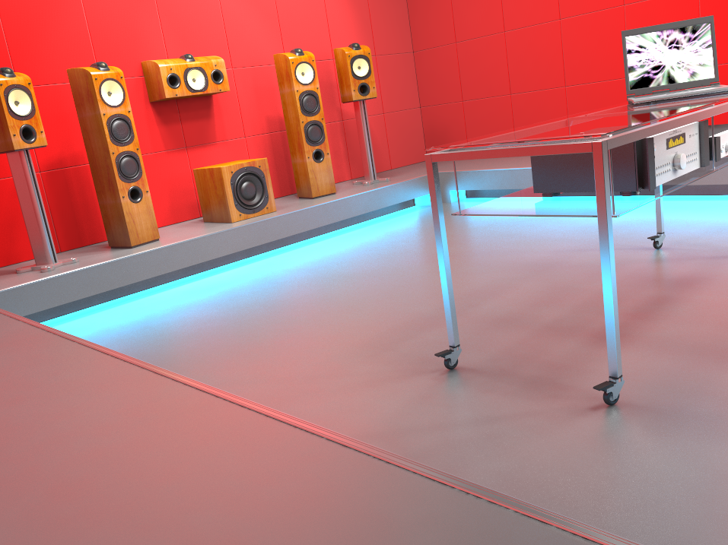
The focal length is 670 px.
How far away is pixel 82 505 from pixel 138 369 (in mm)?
672

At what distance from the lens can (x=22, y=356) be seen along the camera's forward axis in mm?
2080

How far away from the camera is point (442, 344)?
235 cm

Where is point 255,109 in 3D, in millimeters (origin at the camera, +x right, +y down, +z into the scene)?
(-819, -1225, 5056)

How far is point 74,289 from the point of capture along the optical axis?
345 centimetres

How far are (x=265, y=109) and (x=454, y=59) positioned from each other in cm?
183

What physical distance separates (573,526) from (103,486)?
2.66 ft

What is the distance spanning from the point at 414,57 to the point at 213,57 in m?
2.27

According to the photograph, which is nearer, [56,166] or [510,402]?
[510,402]

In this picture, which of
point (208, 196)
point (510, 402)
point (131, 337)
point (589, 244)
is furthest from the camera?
point (208, 196)

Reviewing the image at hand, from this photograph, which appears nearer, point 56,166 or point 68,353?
point 68,353

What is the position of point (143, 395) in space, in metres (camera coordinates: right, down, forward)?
(-0.53, 0.29, 1.61)

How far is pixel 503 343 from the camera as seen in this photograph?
227 cm

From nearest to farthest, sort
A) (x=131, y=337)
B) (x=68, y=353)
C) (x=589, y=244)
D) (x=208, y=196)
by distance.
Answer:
1. (x=68, y=353)
2. (x=131, y=337)
3. (x=589, y=244)
4. (x=208, y=196)

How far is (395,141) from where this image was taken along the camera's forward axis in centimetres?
612

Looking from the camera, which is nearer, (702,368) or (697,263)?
(702,368)

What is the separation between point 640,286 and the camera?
2635 millimetres

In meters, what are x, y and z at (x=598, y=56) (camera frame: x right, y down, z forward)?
(1.73, -1.60, 4.99)

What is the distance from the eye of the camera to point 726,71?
14.5ft

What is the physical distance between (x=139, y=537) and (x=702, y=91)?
7.70 ft

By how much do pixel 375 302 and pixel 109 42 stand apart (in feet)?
8.70

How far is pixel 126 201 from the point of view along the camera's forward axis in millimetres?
3841

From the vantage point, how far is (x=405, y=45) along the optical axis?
6.12 m
